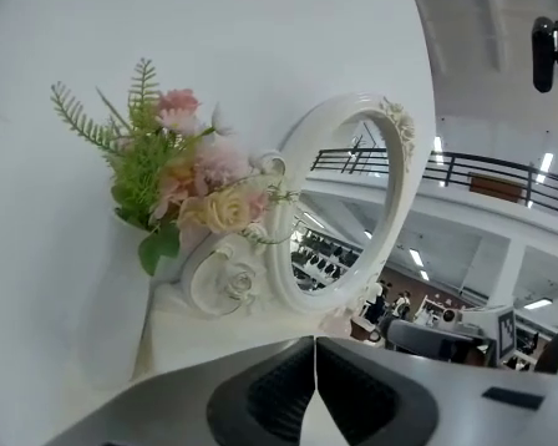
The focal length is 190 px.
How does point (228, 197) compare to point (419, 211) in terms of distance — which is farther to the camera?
point (419, 211)

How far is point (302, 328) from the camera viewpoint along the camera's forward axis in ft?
1.606

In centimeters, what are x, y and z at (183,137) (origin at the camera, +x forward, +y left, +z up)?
(12.9, 7.0, 6.2)

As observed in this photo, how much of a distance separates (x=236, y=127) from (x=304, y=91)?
17.6 cm

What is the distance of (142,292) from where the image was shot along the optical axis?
20.6cm

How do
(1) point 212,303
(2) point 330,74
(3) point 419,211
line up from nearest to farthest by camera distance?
(1) point 212,303
(2) point 330,74
(3) point 419,211

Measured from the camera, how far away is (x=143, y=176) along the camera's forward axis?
0.429 ft

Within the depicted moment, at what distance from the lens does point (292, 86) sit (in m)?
0.343

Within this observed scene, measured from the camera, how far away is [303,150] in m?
0.346

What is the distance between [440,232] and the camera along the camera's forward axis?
8.209 feet

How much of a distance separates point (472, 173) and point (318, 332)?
3494mm

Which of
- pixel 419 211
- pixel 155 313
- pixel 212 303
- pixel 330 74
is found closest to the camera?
pixel 155 313

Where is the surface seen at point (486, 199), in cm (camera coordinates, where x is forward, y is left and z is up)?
(160.0, -268.8, 39.4)

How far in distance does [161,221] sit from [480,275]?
4926mm

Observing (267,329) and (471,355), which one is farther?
(267,329)

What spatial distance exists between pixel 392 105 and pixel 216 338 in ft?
2.371

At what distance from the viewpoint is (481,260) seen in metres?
2.176

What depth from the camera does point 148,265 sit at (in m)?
0.144

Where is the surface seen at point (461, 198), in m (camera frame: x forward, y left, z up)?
(1.871, -2.468, 0.408)

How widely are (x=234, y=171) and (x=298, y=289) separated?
0.351 metres

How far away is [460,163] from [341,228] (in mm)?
2804

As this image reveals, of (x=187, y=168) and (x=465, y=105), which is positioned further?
(x=465, y=105)

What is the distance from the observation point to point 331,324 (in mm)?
532
